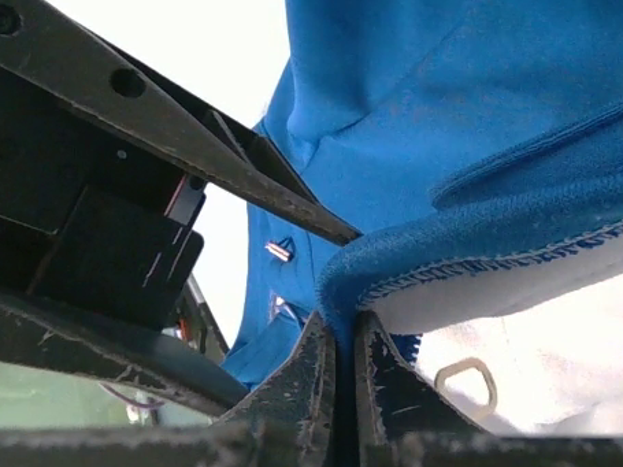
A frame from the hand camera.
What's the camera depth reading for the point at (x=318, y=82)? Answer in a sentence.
The camera is 346 millimetres from the point at (x=318, y=82).

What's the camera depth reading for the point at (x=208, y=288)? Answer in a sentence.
The camera is 744 millimetres from the point at (x=208, y=288).

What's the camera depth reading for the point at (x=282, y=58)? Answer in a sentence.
The camera is 488 millimetres from the point at (x=282, y=58).

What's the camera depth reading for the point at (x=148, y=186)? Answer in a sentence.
The camera is 194 millimetres from the point at (x=148, y=186).

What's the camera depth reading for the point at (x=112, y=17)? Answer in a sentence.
The camera is 907 millimetres from the point at (x=112, y=17).

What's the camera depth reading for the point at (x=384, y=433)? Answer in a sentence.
The camera is 73 millimetres from the point at (x=384, y=433).

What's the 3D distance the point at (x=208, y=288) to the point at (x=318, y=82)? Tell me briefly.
447 millimetres

